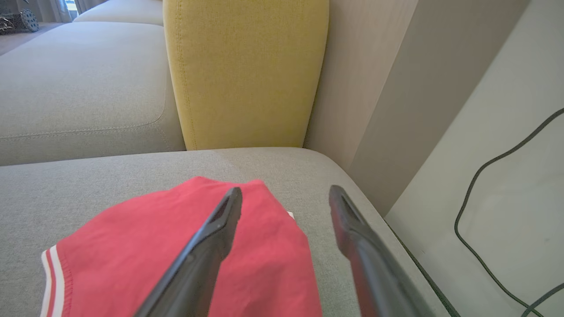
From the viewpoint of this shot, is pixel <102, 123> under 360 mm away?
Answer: nope
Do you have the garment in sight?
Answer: yep
